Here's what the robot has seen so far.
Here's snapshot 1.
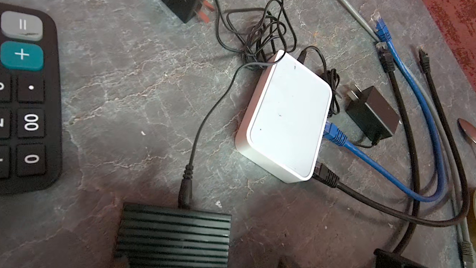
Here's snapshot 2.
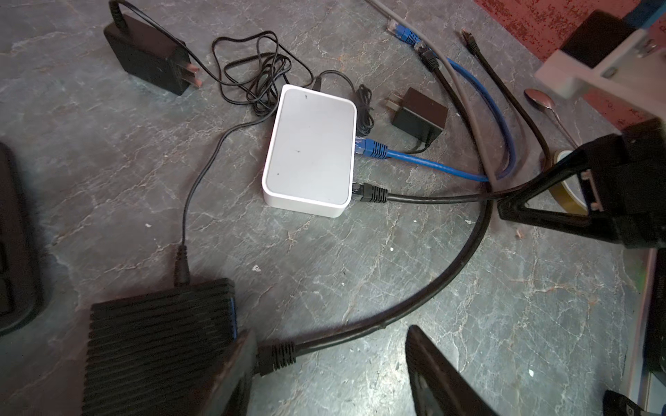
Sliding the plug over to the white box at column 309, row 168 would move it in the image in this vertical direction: down.
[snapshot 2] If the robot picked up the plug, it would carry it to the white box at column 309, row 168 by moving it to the right in the frame.
